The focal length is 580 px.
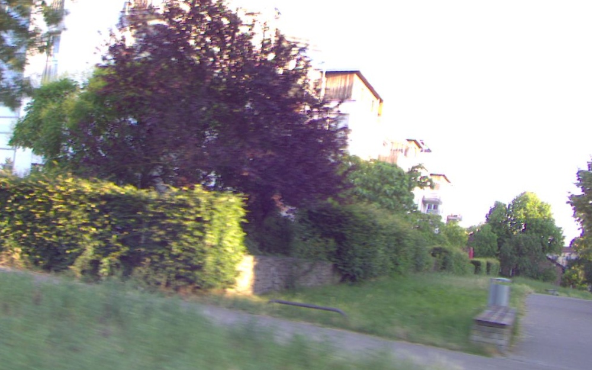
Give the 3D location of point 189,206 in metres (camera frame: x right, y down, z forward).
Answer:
(-2.04, 0.39, 11.07)

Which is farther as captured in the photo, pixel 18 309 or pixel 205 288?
pixel 205 288

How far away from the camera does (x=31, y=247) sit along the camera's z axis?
13.0 metres

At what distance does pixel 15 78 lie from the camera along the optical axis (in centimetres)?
786

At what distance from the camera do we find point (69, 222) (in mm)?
12162

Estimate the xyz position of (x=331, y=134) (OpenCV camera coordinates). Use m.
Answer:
(0.77, -1.10, 13.80)

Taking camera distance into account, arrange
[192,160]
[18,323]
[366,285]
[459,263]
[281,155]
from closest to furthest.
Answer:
[18,323] → [192,160] → [281,155] → [366,285] → [459,263]

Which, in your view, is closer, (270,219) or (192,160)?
(192,160)

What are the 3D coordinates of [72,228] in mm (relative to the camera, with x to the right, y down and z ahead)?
(-4834, 885, 12166)

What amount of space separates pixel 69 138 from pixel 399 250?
13774 mm

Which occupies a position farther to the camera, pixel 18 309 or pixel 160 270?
pixel 160 270

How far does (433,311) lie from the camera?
14.2 m

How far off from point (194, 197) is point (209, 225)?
0.69m

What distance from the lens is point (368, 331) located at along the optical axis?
937cm

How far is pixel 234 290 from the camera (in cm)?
1222

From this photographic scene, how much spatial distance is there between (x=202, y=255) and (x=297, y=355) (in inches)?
202

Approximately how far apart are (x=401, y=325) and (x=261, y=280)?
12.1 ft

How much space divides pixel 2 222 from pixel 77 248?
8.34 ft

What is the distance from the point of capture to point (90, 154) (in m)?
17.0

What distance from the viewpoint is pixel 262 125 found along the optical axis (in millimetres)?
13189

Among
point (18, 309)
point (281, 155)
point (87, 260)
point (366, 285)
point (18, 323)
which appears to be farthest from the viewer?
point (366, 285)

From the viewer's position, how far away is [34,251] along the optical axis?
1254cm

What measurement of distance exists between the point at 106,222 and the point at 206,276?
8.82 ft
